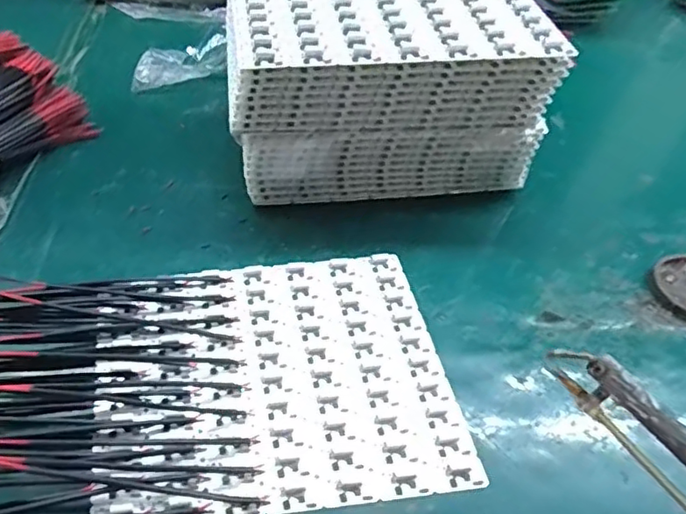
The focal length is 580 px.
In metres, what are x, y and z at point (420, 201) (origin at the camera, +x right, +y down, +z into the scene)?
(0.066, -0.049, 0.546)

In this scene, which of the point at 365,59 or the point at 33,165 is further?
the point at 33,165

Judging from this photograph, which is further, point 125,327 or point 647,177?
point 647,177

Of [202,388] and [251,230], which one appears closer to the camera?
[202,388]

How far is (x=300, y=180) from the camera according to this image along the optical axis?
511 millimetres

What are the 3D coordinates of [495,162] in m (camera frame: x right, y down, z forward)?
(0.126, -0.079, 0.533)

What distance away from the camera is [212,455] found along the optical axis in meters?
0.355

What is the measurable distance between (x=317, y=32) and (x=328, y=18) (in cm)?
2.4

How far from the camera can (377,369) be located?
0.417 metres

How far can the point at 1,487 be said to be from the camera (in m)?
0.314

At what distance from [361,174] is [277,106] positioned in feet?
0.346

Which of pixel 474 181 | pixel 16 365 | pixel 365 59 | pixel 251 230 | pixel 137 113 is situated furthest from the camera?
pixel 137 113

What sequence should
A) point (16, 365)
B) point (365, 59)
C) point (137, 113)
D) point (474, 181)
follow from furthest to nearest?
point (137, 113), point (474, 181), point (365, 59), point (16, 365)

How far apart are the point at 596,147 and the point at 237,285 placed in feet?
1.316

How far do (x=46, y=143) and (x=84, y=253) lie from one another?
14.1cm

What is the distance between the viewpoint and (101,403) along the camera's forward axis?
36.5cm

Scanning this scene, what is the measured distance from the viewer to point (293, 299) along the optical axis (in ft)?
1.478

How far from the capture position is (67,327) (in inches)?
15.48

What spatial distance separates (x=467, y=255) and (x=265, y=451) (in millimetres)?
248

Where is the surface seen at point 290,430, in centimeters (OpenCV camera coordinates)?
(-3.5, 11.4, 37.5)

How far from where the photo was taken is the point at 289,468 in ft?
1.175

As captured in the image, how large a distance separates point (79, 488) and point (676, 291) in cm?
46.8

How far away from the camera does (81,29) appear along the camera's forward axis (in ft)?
2.228
